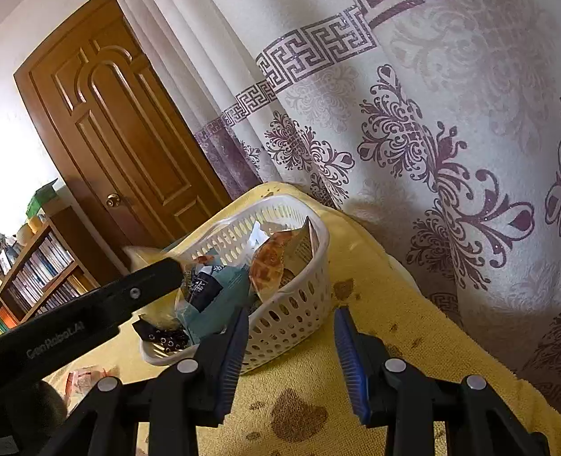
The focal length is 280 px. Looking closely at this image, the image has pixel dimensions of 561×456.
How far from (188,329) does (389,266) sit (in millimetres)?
159

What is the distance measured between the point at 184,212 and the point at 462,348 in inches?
56.44

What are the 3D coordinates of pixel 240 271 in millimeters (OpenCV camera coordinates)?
(-30, 33, 207)

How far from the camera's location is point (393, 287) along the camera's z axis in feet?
0.596

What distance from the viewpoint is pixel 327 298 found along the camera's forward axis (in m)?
0.184

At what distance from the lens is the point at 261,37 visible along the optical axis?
0.764 feet

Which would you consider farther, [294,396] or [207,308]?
[207,308]

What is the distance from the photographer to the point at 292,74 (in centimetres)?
24.3

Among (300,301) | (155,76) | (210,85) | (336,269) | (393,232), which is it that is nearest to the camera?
(300,301)

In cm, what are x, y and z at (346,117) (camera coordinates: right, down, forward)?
(6.5, -11.1, 25.5)

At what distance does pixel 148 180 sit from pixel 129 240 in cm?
35.6

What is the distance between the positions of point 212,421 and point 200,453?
150mm

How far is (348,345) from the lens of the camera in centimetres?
8.7

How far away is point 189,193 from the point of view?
54.26 inches

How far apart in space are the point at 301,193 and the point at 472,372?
0.387 m

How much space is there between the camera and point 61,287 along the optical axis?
3.833 feet

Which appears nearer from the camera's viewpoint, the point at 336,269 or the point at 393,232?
the point at 336,269

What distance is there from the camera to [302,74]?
9.37 inches

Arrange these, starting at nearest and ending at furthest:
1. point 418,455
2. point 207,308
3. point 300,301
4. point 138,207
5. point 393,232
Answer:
1. point 418,455
2. point 300,301
3. point 207,308
4. point 393,232
5. point 138,207

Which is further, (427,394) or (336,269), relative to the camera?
(336,269)

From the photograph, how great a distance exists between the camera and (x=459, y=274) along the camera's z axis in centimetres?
14.2

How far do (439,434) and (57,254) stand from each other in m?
1.647

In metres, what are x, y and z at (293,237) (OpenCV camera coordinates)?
(0.009, 0.007, 0.197)
